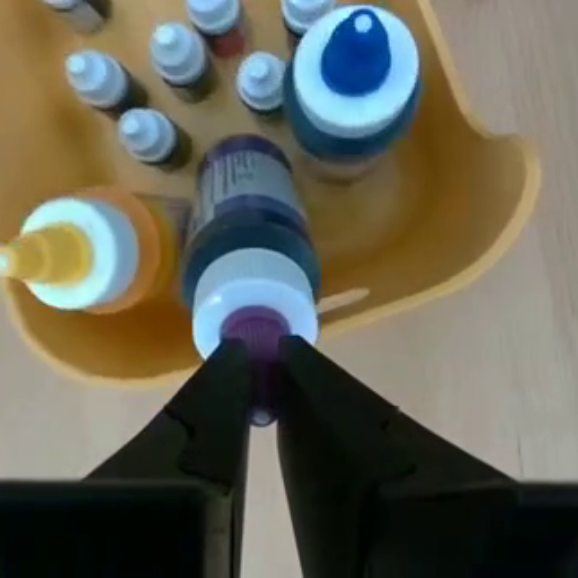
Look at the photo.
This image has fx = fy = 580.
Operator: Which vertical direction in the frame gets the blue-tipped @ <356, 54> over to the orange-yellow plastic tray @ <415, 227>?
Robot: Down.
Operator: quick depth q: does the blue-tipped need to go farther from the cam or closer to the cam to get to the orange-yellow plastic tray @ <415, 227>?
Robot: Farther.
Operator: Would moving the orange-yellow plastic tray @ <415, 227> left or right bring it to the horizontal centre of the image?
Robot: Left.
